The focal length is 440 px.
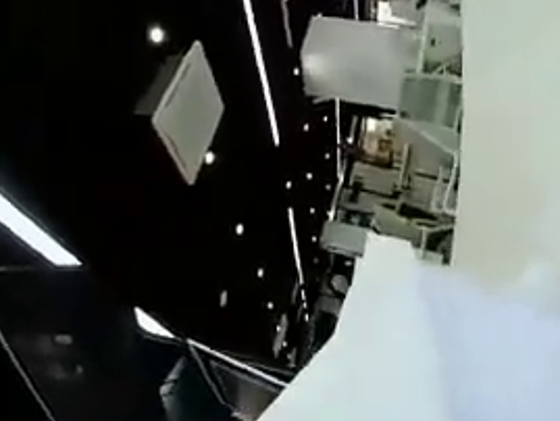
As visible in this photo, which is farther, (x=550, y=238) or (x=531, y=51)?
(x=531, y=51)

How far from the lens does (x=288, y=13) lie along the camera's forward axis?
5.514m

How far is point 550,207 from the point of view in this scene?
0.226m

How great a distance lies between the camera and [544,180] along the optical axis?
244mm

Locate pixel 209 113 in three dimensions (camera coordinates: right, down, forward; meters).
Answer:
(-0.622, -0.905, 3.935)

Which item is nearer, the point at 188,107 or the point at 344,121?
the point at 188,107

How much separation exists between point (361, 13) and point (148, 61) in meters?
5.374

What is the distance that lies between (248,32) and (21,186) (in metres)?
3.252

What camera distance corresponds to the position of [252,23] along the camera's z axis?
4727 mm

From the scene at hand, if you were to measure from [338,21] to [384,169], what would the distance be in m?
2.780

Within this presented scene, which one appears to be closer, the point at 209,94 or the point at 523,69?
the point at 523,69

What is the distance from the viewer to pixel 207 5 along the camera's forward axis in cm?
403.7

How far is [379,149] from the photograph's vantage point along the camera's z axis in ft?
20.630

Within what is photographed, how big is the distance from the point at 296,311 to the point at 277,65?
143.82 inches

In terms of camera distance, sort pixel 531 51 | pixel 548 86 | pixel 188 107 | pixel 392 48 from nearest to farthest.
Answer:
pixel 548 86 < pixel 531 51 < pixel 188 107 < pixel 392 48

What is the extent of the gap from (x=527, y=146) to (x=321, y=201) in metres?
6.457

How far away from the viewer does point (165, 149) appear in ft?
12.504

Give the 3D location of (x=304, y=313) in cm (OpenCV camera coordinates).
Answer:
(39.1, 157.4, 661.9)

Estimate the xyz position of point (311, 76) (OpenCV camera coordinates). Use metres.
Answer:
(0.512, -2.171, 6.803)

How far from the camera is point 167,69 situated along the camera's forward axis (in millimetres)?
3676

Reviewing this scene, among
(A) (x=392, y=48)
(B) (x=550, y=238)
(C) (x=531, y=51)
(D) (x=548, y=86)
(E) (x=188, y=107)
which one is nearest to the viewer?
(B) (x=550, y=238)

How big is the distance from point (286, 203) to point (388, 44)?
3157 millimetres

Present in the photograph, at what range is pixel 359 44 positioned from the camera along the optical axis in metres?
6.768
